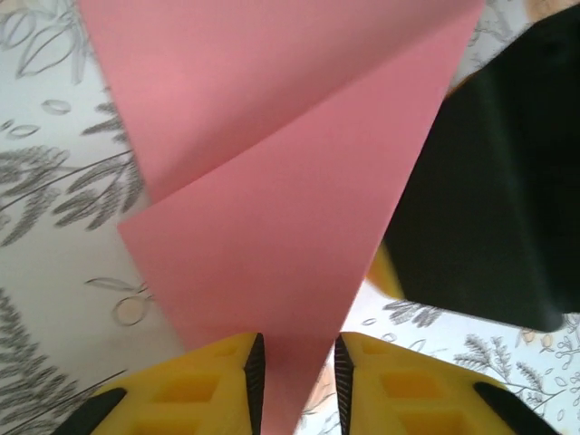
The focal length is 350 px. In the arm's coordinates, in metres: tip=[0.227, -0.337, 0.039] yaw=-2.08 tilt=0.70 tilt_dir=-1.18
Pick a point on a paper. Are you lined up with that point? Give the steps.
Paper: pixel (272, 227)
Going straight down, the gripper lands at: (298, 346)
Error right in the image ≈ -0.009 m
Error up in the image ≈ 0.032 m
Image right, in the arm's axes = (cos(yaw), sin(yaw)) = (cos(-2.08), sin(-2.08)) = (-0.487, -0.873)
Image up, in the arm's axes = (-sin(yaw), cos(yaw)) = (0.873, -0.487)
Move = error right × image right + error up × image up = -0.009 × (-0.487, -0.873) + 0.032 × (0.873, -0.487) = (0.032, -0.008) m
Goal = tip + move = (0.227, -0.337) + (0.032, -0.008) = (0.259, -0.345) m
Length of the move = √(0.032² + (-0.008)²) = 0.033 m
Lined up (within 0.02 m)? 0.033 ≥ 0.02, so no
